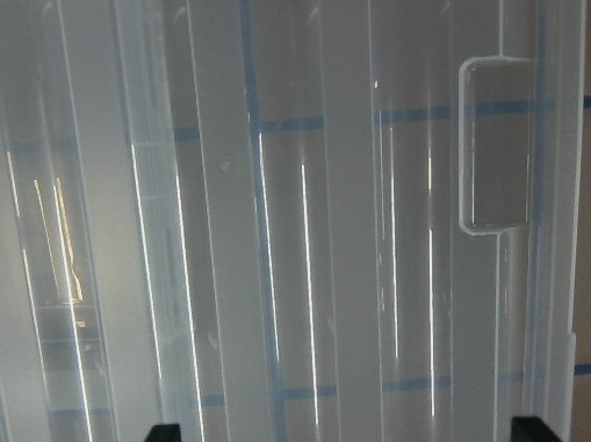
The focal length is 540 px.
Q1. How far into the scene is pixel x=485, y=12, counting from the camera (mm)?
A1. 434

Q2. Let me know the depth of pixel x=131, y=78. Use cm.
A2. 43.6

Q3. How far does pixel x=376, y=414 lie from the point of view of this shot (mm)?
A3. 493

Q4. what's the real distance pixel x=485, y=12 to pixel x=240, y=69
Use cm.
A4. 20.1

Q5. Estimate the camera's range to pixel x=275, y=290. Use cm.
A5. 47.1

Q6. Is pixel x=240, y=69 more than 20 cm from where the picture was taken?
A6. yes

